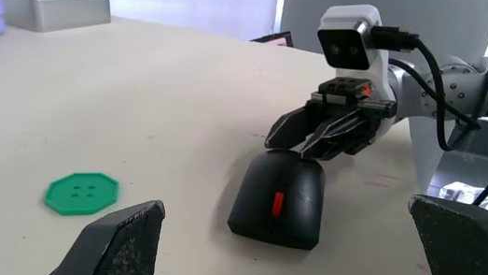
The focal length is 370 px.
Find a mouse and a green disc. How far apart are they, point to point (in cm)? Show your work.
Mouse: at (278, 204), depth ≈ 24.2 cm
Green disc: at (81, 193), depth ≈ 25.6 cm
Gap in the image plane ≈ 13.8 cm
Depth gap = 25.6 − 24.2 = 1.4 cm
Straight-line distance = √(gap in the image plane² + depth gap²) = √(13.8² + 1.4²) = 13.9 cm
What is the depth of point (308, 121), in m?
0.33
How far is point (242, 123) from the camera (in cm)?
40.5
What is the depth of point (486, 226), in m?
0.07
